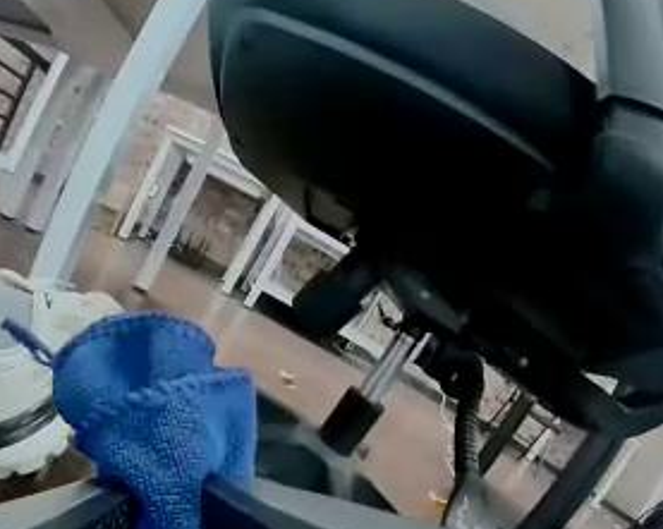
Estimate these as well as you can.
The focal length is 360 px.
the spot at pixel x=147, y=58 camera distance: 0.449m.
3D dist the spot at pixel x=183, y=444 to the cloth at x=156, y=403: 0.014m.
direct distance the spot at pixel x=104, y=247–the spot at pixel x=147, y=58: 1.298m.
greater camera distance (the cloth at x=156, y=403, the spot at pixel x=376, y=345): The spot at pixel x=376, y=345.
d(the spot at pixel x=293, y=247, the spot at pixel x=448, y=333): 2.417m.
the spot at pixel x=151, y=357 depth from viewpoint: 0.096m.
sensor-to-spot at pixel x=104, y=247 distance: 1.456m.
